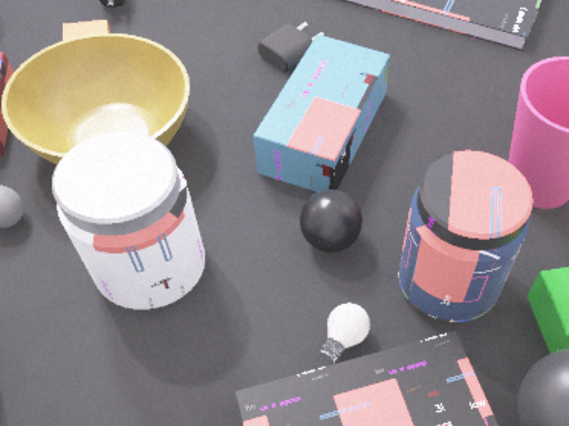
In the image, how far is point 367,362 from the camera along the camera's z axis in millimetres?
378

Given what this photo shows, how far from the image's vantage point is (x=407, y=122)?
53.4 centimetres

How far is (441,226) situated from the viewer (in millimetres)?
351

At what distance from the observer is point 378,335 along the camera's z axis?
1.362 feet

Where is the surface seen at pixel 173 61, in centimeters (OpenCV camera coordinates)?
(-8.0, -11.1, 51.8)

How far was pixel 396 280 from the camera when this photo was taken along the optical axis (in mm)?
441

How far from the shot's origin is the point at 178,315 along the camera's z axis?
43.2cm

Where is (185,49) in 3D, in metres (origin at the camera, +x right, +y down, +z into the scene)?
(-0.082, -0.138, 0.597)

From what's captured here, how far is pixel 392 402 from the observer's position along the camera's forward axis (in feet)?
1.187

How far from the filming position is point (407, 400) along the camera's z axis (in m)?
0.362

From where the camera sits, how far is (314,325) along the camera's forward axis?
422mm

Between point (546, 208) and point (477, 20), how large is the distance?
0.671ft

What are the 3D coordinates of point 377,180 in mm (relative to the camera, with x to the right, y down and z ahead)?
(71, -24, 497)
